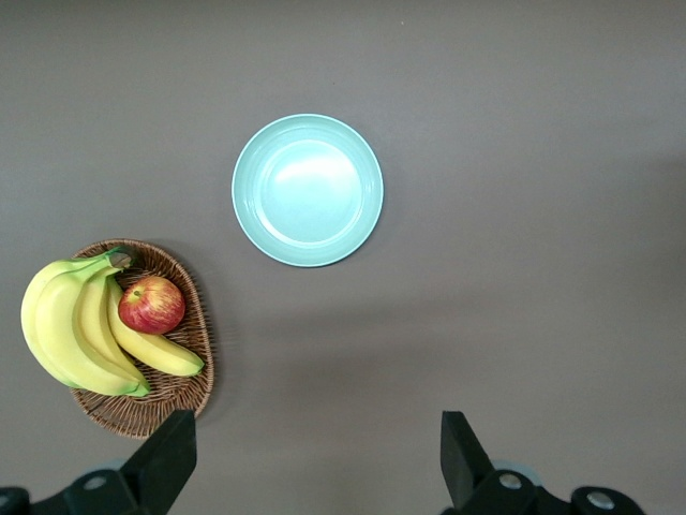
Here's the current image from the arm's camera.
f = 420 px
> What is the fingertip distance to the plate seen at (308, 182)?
43.3 centimeters
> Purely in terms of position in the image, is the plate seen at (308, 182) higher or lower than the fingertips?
higher
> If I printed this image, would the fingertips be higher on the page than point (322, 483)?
yes
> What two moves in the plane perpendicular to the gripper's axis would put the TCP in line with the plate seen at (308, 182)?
left: 4.2 centimeters, up: 13.4 centimeters
